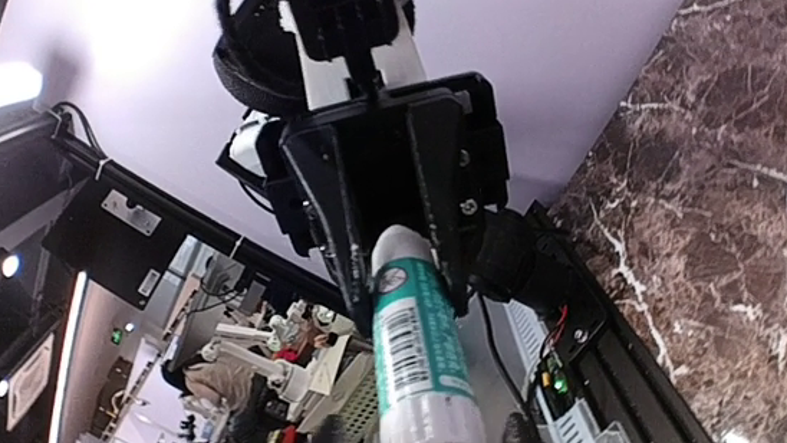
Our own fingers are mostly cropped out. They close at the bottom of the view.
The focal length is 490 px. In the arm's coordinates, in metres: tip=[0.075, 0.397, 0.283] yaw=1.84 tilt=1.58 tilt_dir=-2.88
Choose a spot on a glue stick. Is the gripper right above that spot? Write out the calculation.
Glue stick: at (432, 435)
Going straight down, the gripper lands at: (423, 435)
Error right in the image ≈ 0.005 m
Error up in the image ≈ -0.004 m
Image right, in the arm's axes = (cos(yaw), sin(yaw)) = (cos(1.84), sin(1.84)) = (-0.266, 0.964)
Image up, in the arm's axes = (-sin(yaw), cos(yaw)) = (-0.964, -0.266)
Move = error right * image right + error up * image up = 0.005 * (-0.266, 0.964) + (-0.004) * (-0.964, -0.266) = (0.003, 0.006) m
Goal = tip + move = (0.075, 0.397) + (0.003, 0.006) = (0.078, 0.403) m
Distance to move = sqrt(0.003^2 + 0.006^2) = 0.007 m
Lined up (within 0.02 m)? 0.007 < 0.02, so yes
